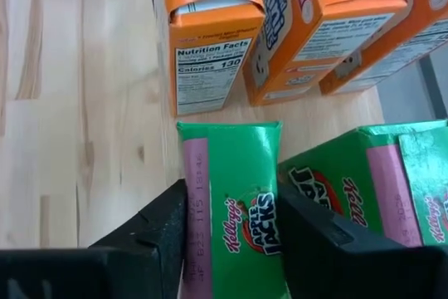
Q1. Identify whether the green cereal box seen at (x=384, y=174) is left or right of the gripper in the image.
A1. right

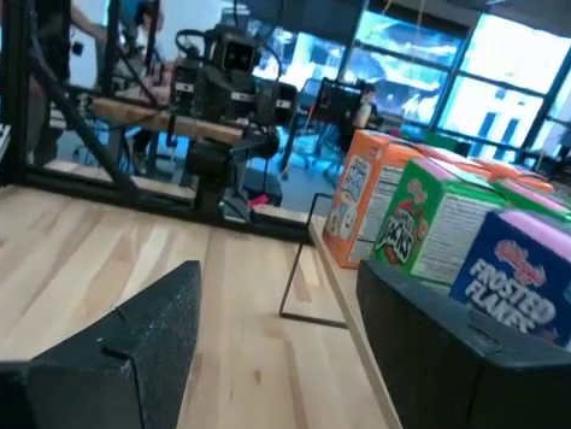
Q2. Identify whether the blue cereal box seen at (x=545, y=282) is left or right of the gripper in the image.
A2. right

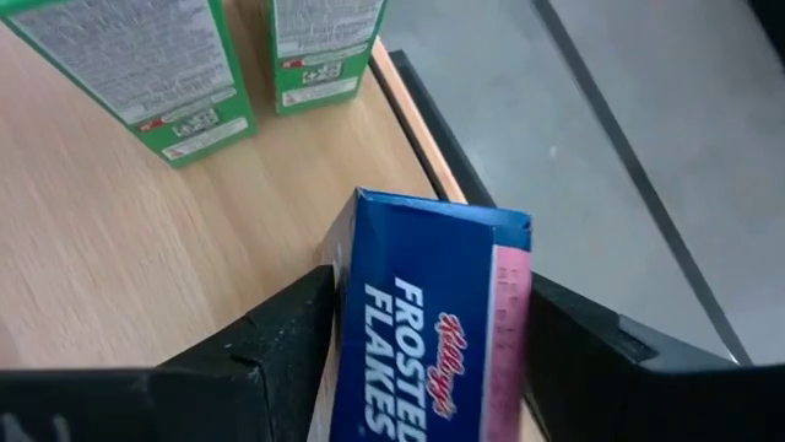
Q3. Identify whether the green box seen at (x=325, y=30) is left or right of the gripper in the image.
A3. left

